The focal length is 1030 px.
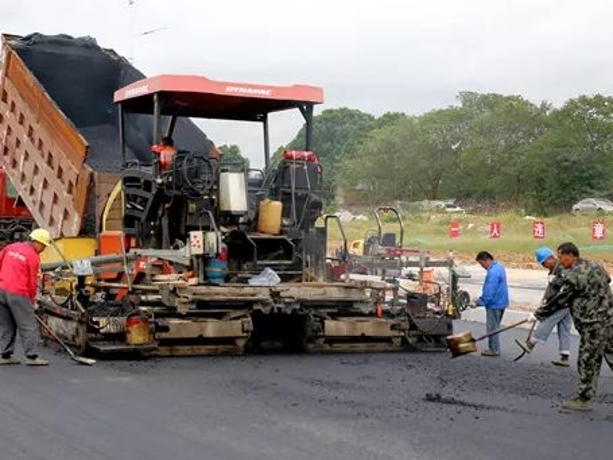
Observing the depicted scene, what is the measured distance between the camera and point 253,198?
11182 millimetres

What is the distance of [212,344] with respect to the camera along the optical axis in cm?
1040

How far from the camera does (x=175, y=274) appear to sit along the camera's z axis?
10432mm

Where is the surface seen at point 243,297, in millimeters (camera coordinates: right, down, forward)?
(-635, 676, 10272)

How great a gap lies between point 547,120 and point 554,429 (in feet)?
195

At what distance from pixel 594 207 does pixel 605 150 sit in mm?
9463

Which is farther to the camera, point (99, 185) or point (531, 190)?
point (531, 190)

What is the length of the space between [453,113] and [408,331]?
218ft

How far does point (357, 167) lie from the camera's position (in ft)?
253

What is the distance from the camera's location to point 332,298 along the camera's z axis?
10.8 metres

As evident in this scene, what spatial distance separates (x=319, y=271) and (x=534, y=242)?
23936mm

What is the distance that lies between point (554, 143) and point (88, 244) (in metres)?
50.7

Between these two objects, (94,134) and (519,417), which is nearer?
(519,417)

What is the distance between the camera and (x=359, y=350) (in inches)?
437

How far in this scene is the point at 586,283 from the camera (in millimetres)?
8129

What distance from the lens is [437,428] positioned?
279 inches

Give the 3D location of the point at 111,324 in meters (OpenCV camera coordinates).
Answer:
(-1.90, 0.92, 9.95)

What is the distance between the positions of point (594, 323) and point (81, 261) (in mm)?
5097

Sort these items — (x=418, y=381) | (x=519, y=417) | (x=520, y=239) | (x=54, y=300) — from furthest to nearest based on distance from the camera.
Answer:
(x=520, y=239) → (x=54, y=300) → (x=418, y=381) → (x=519, y=417)

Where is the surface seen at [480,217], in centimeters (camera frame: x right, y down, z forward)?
(832, -58, 4928)

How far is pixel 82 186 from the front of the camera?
11.9 m

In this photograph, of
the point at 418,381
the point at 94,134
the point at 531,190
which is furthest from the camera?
the point at 531,190

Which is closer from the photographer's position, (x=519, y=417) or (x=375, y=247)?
(x=519, y=417)
